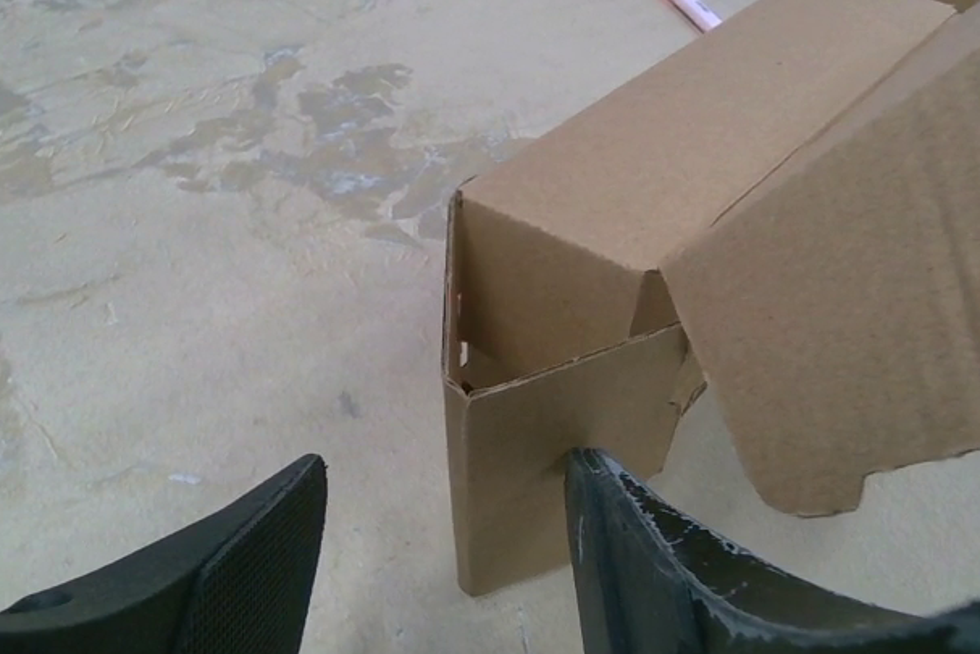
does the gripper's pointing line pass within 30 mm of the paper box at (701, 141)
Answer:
No.
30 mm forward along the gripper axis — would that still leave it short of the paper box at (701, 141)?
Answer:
Yes.
